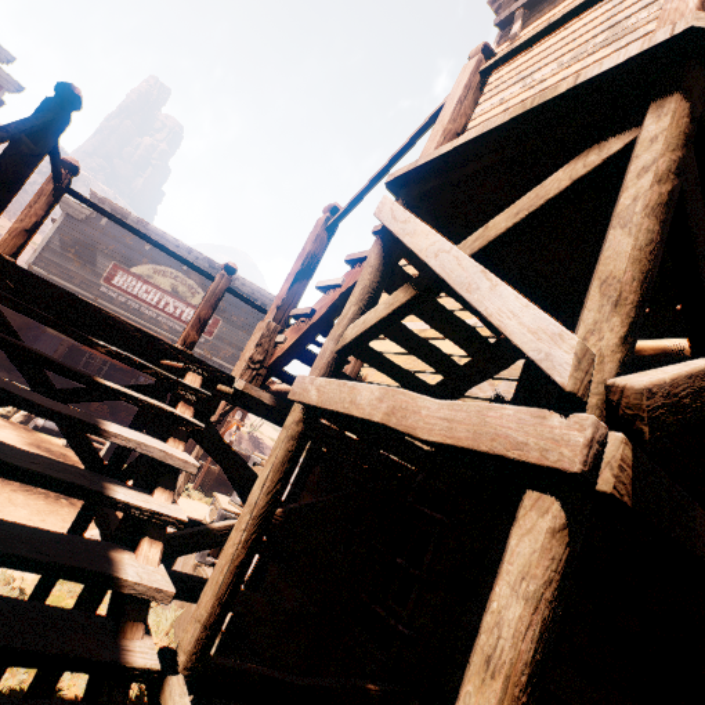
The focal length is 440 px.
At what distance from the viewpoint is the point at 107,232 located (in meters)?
18.6

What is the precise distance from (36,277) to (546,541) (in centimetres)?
294

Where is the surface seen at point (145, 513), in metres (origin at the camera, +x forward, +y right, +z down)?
(2.12, -0.98, 0.76)

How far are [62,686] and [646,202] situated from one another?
630 cm

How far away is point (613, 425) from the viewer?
1.14 m

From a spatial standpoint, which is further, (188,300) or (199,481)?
(188,300)

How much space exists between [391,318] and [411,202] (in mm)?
876

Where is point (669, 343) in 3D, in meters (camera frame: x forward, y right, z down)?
(3.01, 2.17, -0.06)

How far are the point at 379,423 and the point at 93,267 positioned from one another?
20217 millimetres

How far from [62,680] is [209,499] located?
12.1 m

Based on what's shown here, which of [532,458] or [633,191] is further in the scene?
[633,191]

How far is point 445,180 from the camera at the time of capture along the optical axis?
2376mm

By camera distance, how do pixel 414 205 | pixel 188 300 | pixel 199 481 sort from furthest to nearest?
pixel 188 300, pixel 199 481, pixel 414 205

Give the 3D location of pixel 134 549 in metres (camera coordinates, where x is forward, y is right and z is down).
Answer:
(2.13, -1.04, 0.94)

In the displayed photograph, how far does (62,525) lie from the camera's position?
8409mm

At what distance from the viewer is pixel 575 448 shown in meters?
1.07

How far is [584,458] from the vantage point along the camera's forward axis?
41.3 inches

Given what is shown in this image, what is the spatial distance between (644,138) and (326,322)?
2098 millimetres

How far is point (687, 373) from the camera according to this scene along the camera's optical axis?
122 centimetres

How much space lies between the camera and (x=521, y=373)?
343 centimetres

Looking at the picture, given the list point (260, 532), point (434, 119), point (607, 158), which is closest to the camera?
point (607, 158)

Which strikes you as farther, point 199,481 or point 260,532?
point 199,481

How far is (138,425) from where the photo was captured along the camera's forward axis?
14.1 ft
